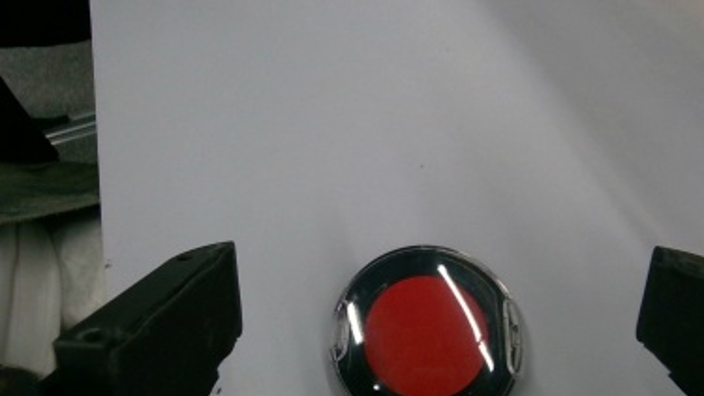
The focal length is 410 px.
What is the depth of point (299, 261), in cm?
15.6
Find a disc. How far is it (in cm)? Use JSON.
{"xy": [425, 340], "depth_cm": 13.3}
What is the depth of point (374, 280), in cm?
14.3
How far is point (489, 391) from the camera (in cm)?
12.5
